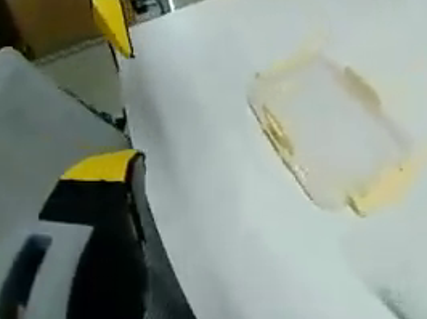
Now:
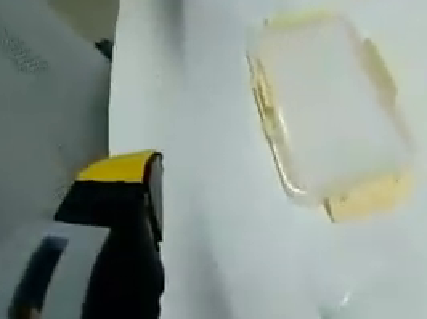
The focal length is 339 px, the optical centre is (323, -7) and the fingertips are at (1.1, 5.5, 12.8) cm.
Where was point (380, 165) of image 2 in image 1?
[383, 161]
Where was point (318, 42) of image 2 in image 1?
[308, 80]
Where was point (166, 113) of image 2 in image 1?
[193, 169]
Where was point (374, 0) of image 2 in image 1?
[343, 36]
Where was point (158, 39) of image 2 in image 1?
[166, 108]
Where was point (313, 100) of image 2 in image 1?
[316, 126]
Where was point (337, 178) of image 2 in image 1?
[354, 181]
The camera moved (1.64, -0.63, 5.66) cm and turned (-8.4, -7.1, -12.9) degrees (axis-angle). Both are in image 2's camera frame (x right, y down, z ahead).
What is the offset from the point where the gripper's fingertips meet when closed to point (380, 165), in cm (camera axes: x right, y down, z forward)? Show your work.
Same point in image 1: (383, 161)
Lens distortion: too large to triangulate
Estimated depth ≈ 23.3 cm
Right of the camera ≈ 4.4 cm
Down from the camera ≈ 13.2 cm
Offset = (right, down, depth) - fingertips = (4.4, 13.2, 23.3) - (1.1, 5.5, 12.8) = (3.3, 7.7, 10.5) cm
Would the fingertips close on that exact spot? no
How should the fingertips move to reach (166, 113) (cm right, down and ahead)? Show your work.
Same point in image 1: (193, 169)
Lens distortion: too large to triangulate
Estimated depth ≈ 25.0 cm
Right of the camera ≈ -13.2 cm
Down from the camera ≈ 10.1 cm
Offset = (right, down, depth) - fingertips = (-13.2, 10.1, 25.0) - (1.1, 5.5, 12.8) = (-14.3, 4.6, 12.2) cm
Would the fingertips close on that exact spot? no
